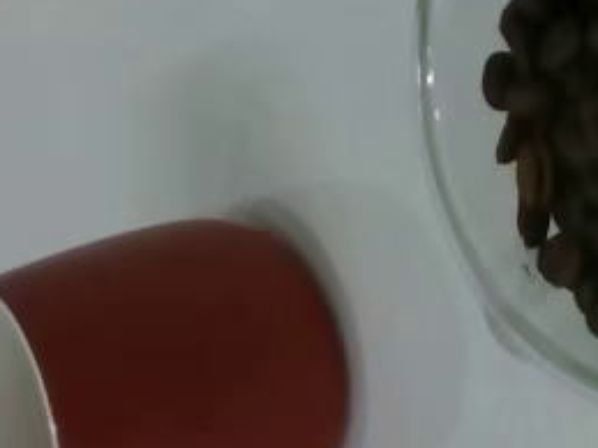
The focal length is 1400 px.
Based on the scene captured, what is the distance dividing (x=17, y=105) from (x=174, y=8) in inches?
5.73

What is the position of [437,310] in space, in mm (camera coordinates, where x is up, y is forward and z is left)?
(-22, 356, -35)

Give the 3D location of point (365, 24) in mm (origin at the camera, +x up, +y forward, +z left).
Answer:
(52, 362, -17)

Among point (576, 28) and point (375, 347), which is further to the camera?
point (375, 347)

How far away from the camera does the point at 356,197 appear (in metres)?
0.38

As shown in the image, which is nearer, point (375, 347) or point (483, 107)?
point (483, 107)

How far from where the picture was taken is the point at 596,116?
7.75 inches

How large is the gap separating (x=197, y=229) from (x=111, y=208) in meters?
0.12

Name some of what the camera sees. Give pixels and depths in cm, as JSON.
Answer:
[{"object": "coffee cup", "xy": [192, 391], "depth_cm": 36.6}]

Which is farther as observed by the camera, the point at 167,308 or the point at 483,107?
the point at 167,308

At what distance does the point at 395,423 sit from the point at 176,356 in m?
0.06

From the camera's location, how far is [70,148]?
1.753 ft

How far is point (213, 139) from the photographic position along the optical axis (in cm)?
44.0

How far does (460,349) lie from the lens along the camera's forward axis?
35.0 centimetres

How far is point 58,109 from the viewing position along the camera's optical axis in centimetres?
53.7

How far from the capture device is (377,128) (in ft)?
1.20

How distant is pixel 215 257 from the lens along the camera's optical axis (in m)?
0.39

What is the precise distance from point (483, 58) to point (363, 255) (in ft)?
0.55
